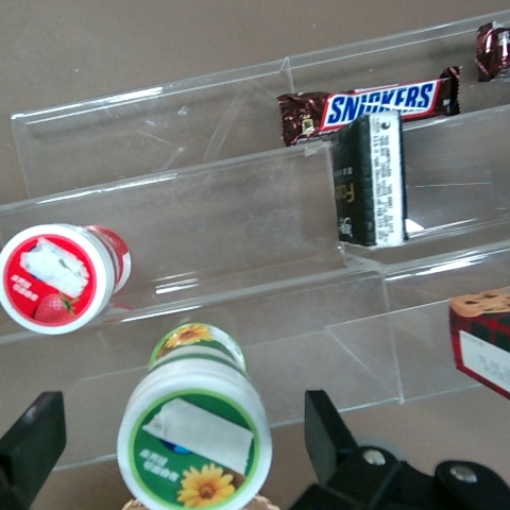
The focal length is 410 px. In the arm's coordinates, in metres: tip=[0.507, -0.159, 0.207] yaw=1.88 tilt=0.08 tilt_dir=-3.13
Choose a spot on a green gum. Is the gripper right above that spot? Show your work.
Green gum: at (192, 437)
Where the gripper would land: (186, 396)
Gap right in the image ≈ 0.003 m
Gap up in the image ≈ -0.007 m
Image right, in the arm's axes = (cos(yaw), sin(yaw)) = (cos(1.88), sin(1.88)) = (-0.304, 0.953)
Image up, in the arm's axes = (-sin(yaw), cos(yaw)) = (-0.953, -0.304)
Move = gap right × image right + gap up × image up = 0.003 × (-0.304, 0.953) + (-0.007) × (-0.953, -0.304) = (0.006, 0.005) m
Target = tip + move = (0.507, -0.159) + (0.006, 0.005) = (0.513, -0.154) m
Distance to move = √(0.006² + 0.005²) = 0.008 m
Lined up (within 0.02 m)? 0.008 < 0.02, so yes
